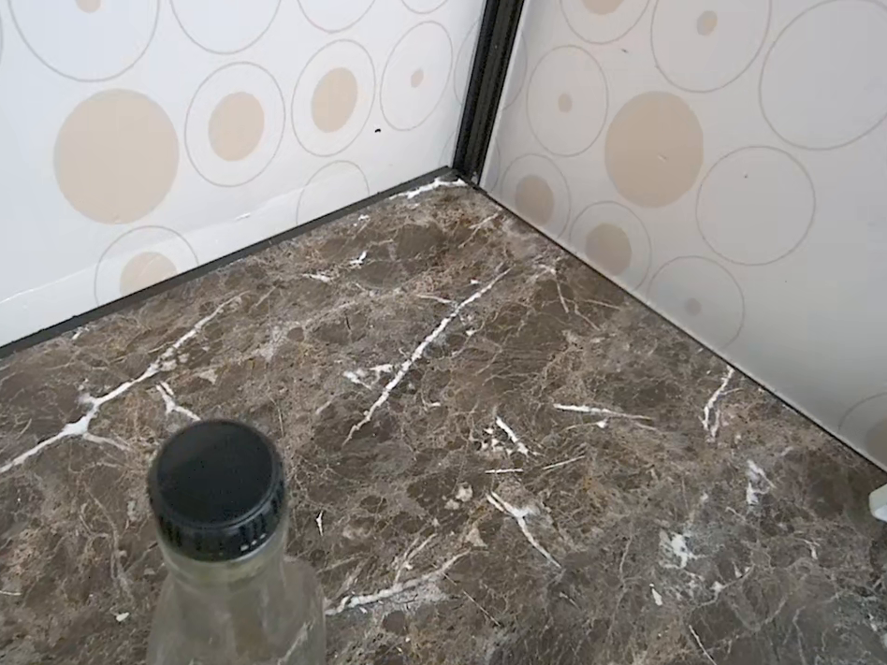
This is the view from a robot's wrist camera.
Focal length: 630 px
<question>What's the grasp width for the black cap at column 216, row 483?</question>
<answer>From the image, the width of the black cap at column 216, row 483 is estimated at 2.8 cm.</answer>
